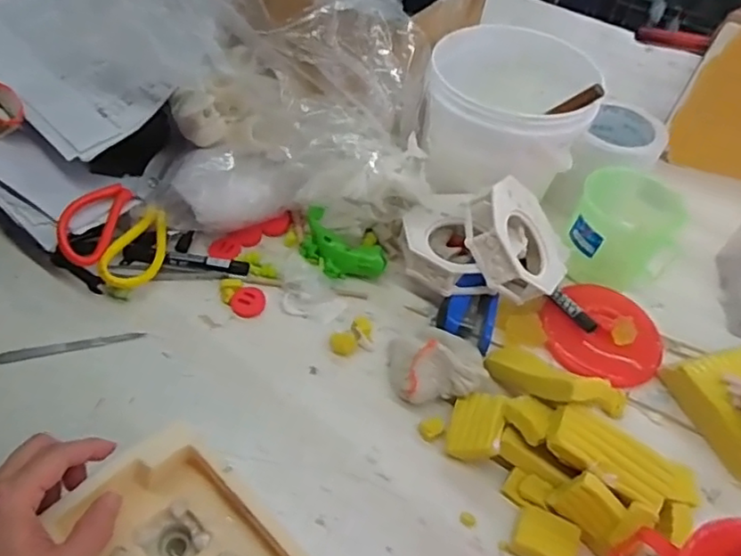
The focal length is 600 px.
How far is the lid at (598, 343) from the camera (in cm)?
60.4
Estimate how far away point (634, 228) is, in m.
0.593
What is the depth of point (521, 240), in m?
0.573
